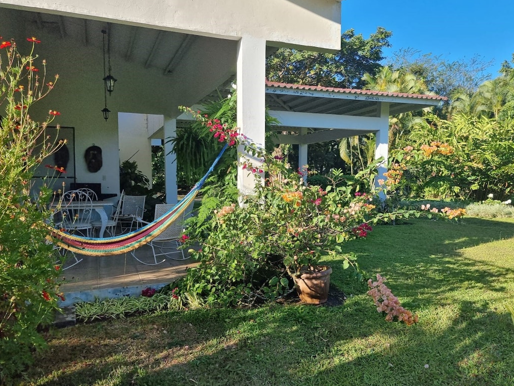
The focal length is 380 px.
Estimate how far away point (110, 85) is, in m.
6.941
